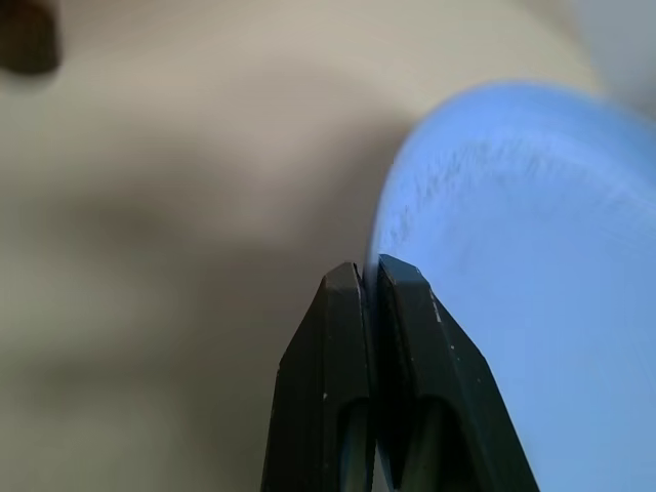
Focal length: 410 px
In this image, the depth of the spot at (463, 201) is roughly 140 mm.
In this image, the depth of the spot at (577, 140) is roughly 168 mm.
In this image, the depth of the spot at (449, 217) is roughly 135 mm.
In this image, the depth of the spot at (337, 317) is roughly 72 mm.
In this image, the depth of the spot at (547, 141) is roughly 163 mm.
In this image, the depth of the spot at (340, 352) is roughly 65 mm.
